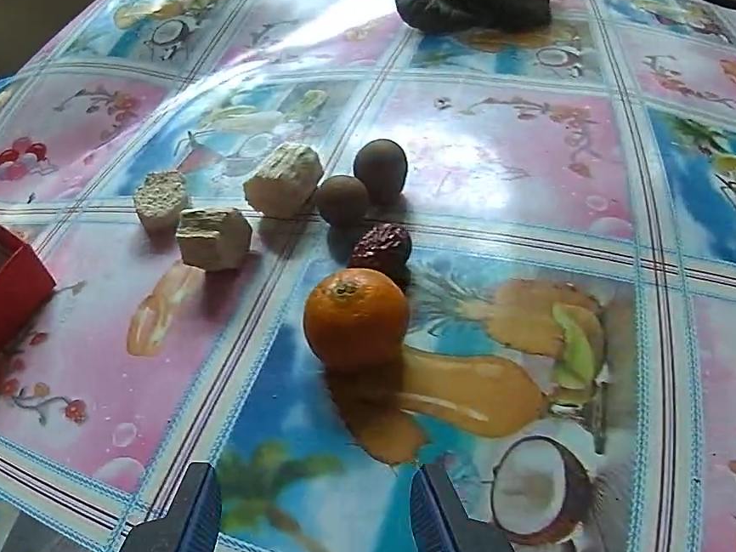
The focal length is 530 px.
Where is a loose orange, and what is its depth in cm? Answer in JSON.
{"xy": [355, 317], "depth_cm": 15.5}
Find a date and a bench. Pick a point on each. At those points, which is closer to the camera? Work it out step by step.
Date: pixel (381, 247), depth ~ 18.3 cm
Bench: pixel (729, 270), depth ~ 16.0 cm
Depths: 16.0 < 18.3
Answer: bench
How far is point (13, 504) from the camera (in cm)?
16.8
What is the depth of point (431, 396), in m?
0.162
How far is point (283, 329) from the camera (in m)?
0.190
